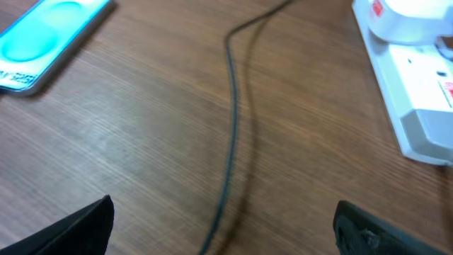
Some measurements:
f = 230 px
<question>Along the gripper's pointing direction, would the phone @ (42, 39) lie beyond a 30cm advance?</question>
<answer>no</answer>
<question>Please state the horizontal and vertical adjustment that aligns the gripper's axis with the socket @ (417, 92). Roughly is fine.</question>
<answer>15cm to the right and 2cm up</answer>
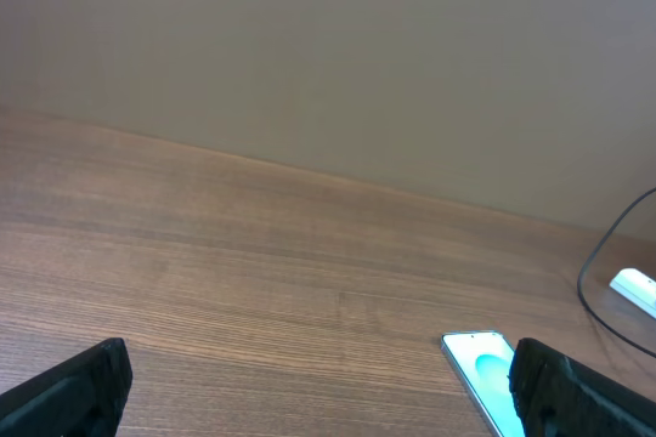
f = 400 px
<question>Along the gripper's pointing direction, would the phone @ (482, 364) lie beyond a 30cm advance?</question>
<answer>no</answer>
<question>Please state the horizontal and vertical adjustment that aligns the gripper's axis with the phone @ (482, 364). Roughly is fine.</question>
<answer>14cm to the right and 19cm down</answer>
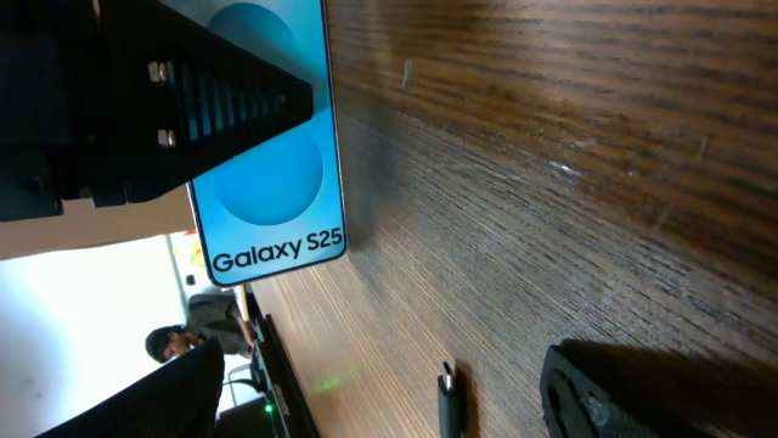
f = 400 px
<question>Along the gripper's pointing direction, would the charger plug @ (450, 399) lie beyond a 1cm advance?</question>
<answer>yes</answer>
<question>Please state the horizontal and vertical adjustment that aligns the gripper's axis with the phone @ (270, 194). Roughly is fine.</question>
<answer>5cm to the left and 1cm up</answer>
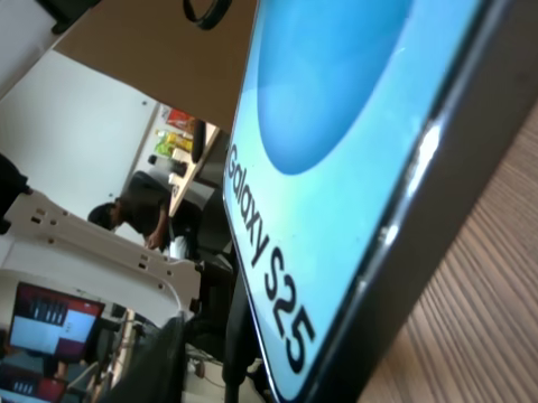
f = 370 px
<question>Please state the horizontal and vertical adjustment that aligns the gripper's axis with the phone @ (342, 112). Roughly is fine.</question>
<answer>1cm to the right and 6cm up</answer>
